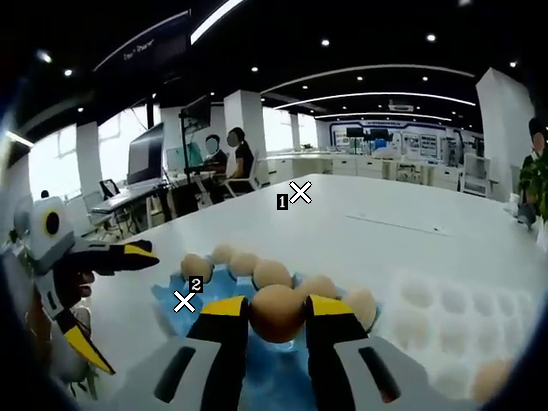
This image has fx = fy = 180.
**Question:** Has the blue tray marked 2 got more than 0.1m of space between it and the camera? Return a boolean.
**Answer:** True

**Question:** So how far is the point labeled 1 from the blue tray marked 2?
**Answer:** The vector from the point labeled 1 to the blue tray marked 2 has a length of 0.601m.

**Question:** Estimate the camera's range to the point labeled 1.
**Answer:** The point labeled 1 has a depth from the camera of 0.710m.

